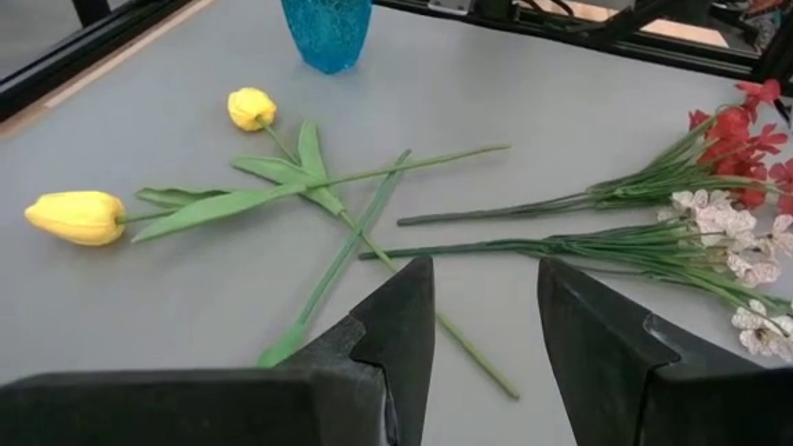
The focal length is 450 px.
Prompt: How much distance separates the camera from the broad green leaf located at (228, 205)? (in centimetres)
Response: 29.2

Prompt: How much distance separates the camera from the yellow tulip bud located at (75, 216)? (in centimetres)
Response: 26.0

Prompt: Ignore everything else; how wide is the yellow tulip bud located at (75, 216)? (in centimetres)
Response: 3.0

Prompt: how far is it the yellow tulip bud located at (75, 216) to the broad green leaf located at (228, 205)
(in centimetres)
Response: 8.2

